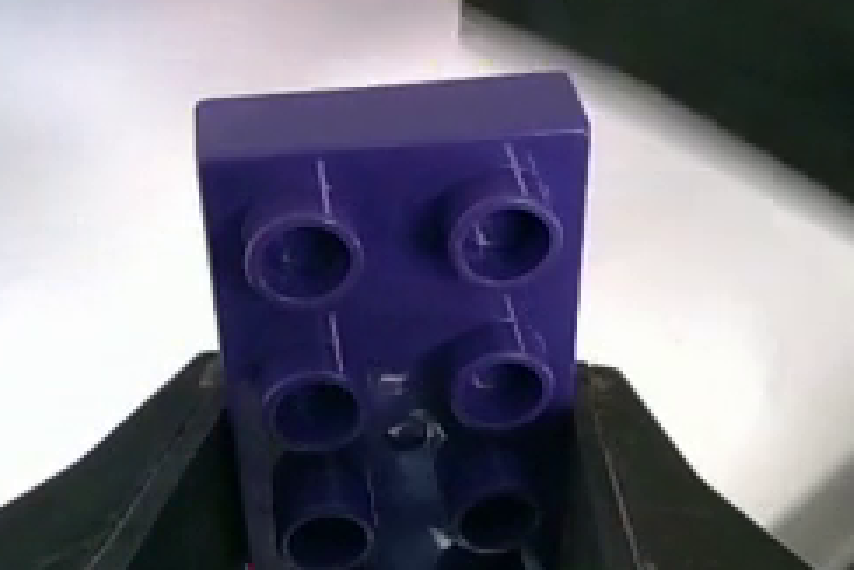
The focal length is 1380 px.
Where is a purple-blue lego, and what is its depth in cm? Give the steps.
Position in the image: (393, 229)
Edges: (232, 391), (570, 362)
Apparent span = √((570 − 232)² + (391 − 362)²) = 339 px
Physical span ≈ 3.0 cm
Distance from the camera = focal length × physical span / apparent span = 1380 × 3.0 / 339 = 12.2 cm
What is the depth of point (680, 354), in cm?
56.6
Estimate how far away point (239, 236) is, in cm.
11.1
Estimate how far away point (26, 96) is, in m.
0.34
